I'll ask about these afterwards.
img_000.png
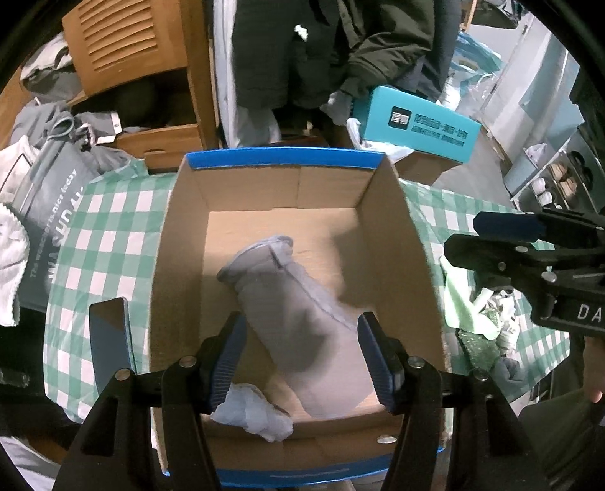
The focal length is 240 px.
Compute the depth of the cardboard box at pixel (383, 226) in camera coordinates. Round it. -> approx. 26 cm
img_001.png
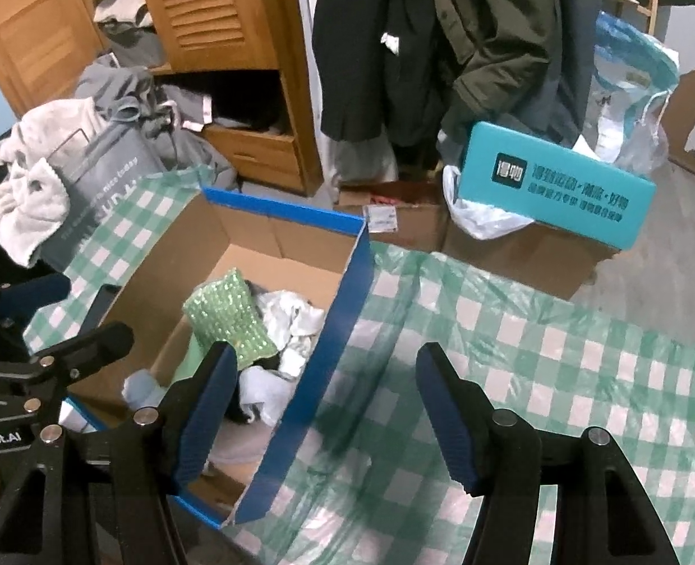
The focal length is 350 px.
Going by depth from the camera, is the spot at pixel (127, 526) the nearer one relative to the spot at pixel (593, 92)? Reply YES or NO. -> YES
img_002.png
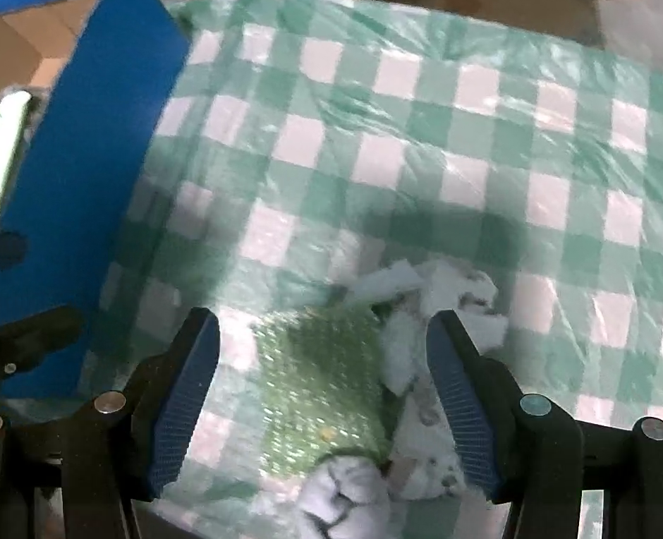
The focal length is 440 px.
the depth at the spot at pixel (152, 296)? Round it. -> approx. 27 cm
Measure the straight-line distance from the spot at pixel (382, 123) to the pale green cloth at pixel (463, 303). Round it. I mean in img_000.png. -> approx. 40 cm
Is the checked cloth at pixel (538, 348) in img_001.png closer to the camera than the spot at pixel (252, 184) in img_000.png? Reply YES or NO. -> NO
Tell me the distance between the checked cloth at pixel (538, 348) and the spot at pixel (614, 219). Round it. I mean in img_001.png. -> approx. 30 cm
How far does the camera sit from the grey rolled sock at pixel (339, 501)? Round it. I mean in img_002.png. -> approx. 21 cm
